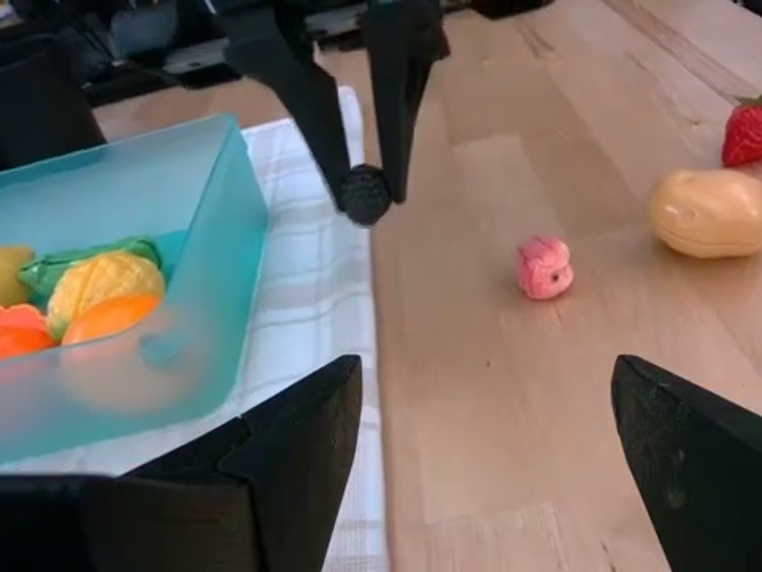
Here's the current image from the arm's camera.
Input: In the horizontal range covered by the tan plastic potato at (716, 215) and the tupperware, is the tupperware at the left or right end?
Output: left
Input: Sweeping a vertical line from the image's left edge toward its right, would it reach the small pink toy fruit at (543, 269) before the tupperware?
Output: no
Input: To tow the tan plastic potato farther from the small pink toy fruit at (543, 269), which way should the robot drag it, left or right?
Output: right
